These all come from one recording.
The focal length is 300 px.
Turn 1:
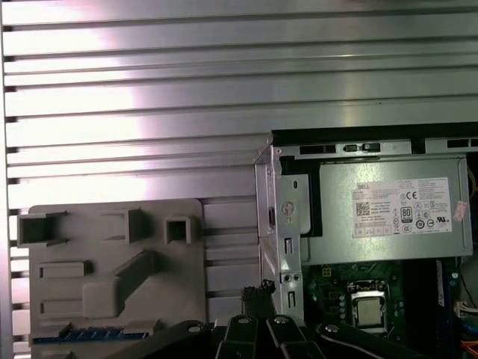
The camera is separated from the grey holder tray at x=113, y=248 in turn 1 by 36.7 centimeters.
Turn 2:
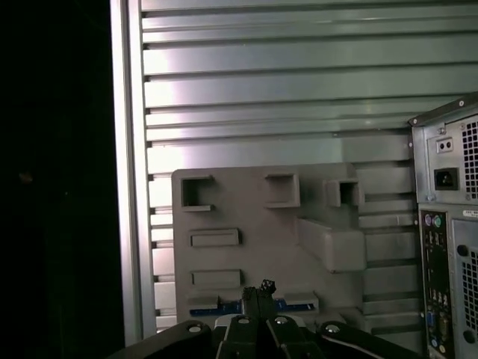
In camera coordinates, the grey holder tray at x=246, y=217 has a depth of 34.4 centimeters.
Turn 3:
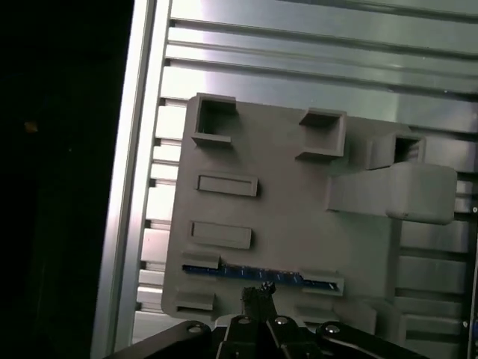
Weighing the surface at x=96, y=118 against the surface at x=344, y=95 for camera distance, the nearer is the surface at x=344, y=95.
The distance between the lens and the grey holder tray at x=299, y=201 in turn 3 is 27.9 centimeters.
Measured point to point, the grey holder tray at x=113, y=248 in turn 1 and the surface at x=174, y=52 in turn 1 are 26.1 centimeters apart.
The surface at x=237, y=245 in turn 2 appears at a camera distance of 34.3 centimeters.
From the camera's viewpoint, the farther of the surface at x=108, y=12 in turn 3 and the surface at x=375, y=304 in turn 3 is the surface at x=108, y=12 in turn 3.
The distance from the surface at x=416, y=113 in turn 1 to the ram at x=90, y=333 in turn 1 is 49.9 centimeters.
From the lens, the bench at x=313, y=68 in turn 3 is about 29.1 centimeters away.
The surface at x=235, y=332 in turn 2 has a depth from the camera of 9.7 centimeters.
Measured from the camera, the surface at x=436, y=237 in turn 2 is 31.7 centimeters away.
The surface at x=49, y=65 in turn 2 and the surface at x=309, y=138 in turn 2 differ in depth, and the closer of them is the surface at x=309, y=138 in turn 2.
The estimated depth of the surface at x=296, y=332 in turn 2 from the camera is 10.0 centimeters.
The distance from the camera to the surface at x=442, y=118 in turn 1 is 39.0 centimeters.
